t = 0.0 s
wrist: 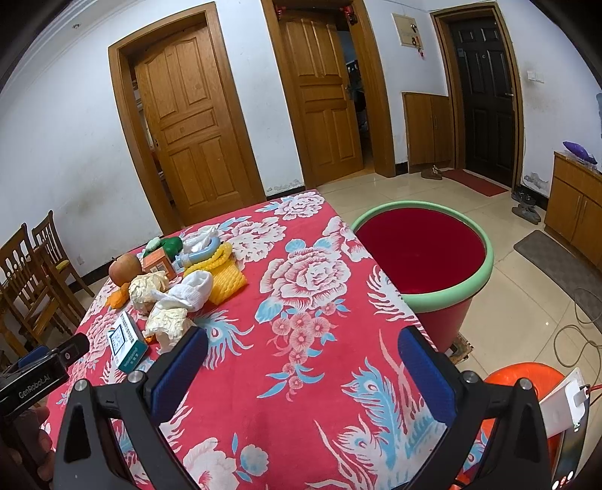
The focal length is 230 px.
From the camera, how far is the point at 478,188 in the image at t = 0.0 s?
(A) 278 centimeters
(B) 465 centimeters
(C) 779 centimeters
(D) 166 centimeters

(D) 166 centimeters

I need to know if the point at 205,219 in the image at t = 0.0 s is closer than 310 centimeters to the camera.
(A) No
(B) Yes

(B) Yes

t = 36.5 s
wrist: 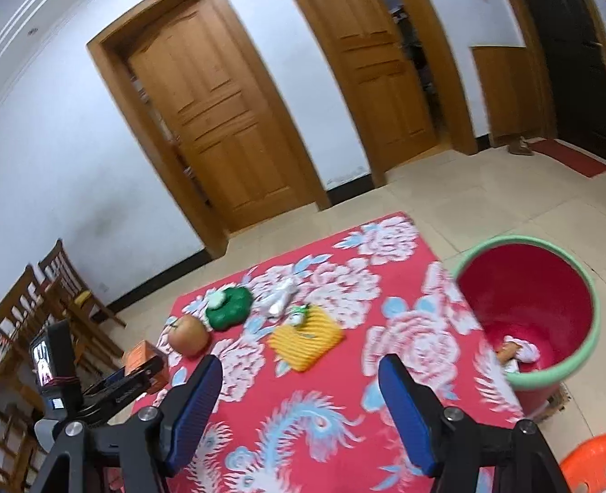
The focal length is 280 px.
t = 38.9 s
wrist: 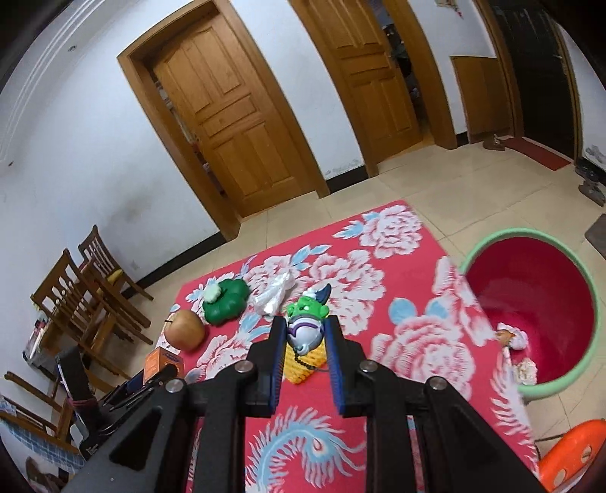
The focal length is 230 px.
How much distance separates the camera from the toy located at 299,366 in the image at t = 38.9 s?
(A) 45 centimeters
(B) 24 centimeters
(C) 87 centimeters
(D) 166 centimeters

(B) 24 centimeters

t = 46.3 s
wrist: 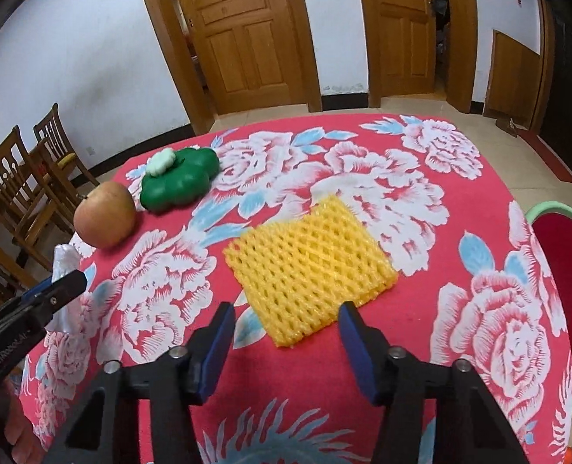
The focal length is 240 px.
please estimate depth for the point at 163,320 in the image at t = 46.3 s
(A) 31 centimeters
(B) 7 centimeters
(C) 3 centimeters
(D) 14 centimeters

(D) 14 centimeters

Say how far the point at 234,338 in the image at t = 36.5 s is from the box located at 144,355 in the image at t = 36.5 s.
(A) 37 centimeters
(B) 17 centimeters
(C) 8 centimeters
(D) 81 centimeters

(B) 17 centimeters

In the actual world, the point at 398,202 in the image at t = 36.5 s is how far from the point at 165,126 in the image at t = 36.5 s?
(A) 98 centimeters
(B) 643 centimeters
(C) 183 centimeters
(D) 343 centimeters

(C) 183 centimeters

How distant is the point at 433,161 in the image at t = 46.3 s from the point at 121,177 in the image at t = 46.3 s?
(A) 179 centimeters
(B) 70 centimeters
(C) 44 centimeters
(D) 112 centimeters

(C) 44 centimeters

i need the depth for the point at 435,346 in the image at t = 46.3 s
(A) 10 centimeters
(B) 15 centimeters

(A) 10 centimeters

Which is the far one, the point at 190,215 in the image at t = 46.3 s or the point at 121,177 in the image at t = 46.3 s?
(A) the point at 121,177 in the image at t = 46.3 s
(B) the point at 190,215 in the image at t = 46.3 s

(A) the point at 121,177 in the image at t = 46.3 s

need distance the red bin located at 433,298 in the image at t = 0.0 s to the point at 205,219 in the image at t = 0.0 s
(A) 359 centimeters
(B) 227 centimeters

(B) 227 centimeters

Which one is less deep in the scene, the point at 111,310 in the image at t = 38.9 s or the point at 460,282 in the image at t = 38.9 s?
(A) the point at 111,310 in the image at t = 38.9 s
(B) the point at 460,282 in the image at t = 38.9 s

(B) the point at 460,282 in the image at t = 38.9 s

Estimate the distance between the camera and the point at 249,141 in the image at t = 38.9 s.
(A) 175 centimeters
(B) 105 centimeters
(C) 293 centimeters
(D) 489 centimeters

(A) 175 centimeters

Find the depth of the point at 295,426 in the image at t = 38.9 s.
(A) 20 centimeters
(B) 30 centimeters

(A) 20 centimeters

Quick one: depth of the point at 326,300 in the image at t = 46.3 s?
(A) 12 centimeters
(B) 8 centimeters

(A) 12 centimeters

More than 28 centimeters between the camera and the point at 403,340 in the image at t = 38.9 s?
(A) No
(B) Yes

(A) No

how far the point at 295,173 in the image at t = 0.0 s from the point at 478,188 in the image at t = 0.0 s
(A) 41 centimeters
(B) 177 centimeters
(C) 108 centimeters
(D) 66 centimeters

(B) 177 centimeters

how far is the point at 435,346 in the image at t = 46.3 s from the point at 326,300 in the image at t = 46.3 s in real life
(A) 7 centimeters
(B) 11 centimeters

(A) 7 centimeters

